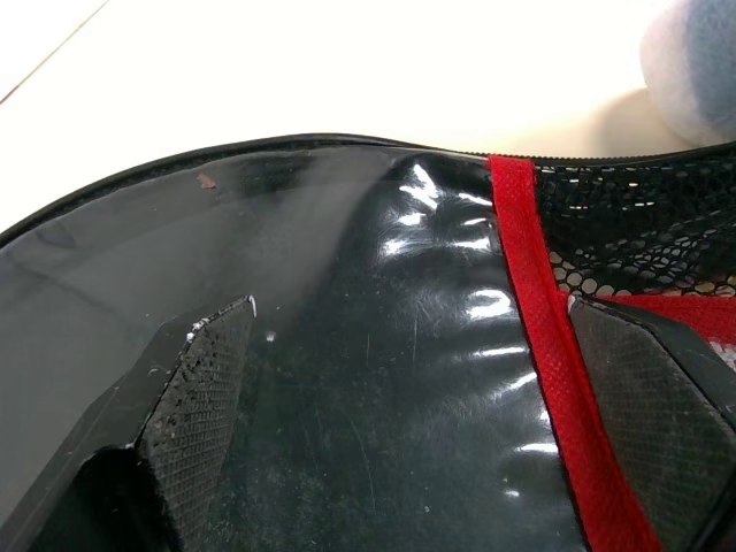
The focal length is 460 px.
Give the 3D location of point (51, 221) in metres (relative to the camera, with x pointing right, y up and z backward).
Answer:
(-0.090, 0.016, -0.127)

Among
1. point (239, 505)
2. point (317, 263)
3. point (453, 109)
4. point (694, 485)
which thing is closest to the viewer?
point (694, 485)

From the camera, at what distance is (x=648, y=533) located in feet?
0.276

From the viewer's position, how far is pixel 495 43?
7.88 inches

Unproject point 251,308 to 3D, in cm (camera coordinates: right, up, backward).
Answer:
(-2.7, -0.7, -10.6)

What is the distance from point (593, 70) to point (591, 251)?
0.106 metres

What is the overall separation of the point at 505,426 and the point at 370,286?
46 millimetres

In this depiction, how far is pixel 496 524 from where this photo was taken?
0.286 feet

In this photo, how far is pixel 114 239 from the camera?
12.7 cm

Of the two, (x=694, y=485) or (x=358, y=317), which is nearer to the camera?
(x=694, y=485)

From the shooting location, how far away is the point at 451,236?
12.3cm

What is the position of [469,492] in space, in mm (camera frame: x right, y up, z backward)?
(20, -43, -91)

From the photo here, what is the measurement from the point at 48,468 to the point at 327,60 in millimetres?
187

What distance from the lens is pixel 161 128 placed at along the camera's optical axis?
173 millimetres

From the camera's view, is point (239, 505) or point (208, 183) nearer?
point (239, 505)

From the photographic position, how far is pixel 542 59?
190 millimetres

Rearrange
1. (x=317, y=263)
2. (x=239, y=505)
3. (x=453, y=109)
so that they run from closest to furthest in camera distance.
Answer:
(x=239, y=505) → (x=317, y=263) → (x=453, y=109)

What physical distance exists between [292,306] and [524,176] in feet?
0.234

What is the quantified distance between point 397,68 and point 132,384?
17.1 cm

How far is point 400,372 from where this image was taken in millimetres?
106

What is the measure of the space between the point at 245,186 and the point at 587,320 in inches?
3.84

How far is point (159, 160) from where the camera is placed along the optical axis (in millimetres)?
133
